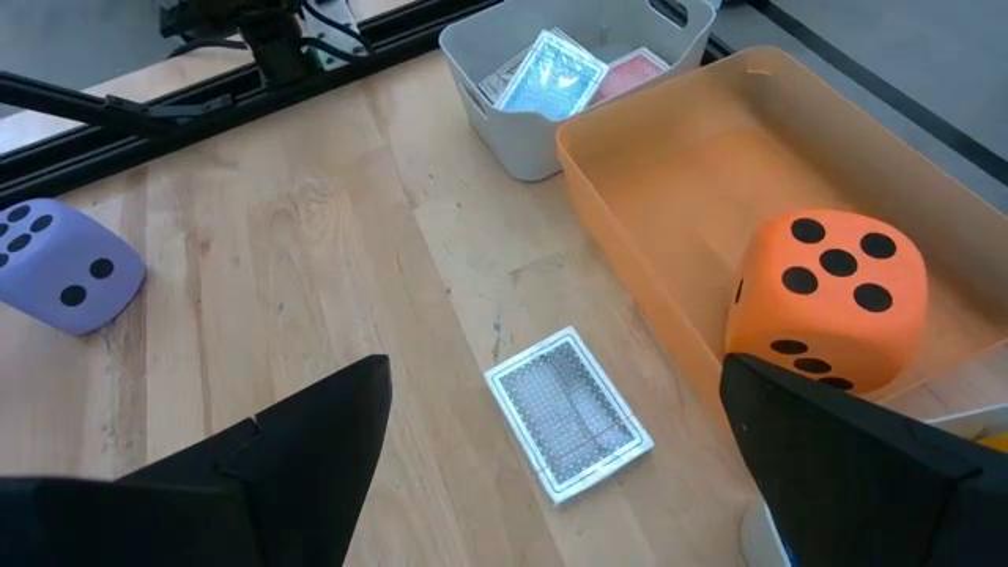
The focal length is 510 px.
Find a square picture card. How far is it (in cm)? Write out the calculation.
Position in the image: (569, 413)
Opposite edges: (531, 347), (606, 478)
Size in the image = sqrt((606 - 531)**2 + (478 - 347)**2) = 151 px
Actual size ~ 9.1 cm
Depth = focal length * actual size / size in the image = 510 * 9.1 / 151 = 30.7 cm
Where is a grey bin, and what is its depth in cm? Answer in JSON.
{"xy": [550, 71], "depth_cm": 41.8}
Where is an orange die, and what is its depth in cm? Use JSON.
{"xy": [827, 300], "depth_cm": 24.8}
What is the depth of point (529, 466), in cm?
30.6
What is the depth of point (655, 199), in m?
0.399
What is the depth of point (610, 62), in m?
0.481
